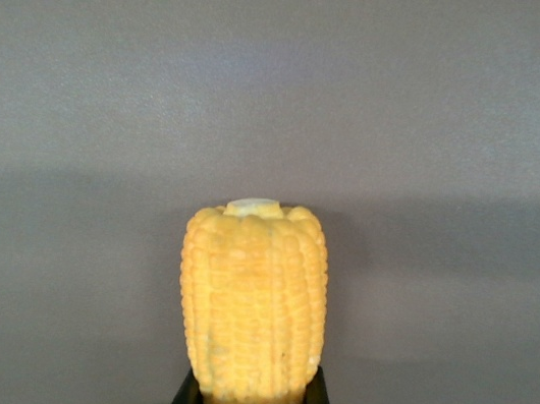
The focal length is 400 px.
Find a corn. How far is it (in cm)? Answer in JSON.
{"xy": [254, 267], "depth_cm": 11.7}
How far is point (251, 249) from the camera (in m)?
0.12
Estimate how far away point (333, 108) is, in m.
0.15
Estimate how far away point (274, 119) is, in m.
0.15
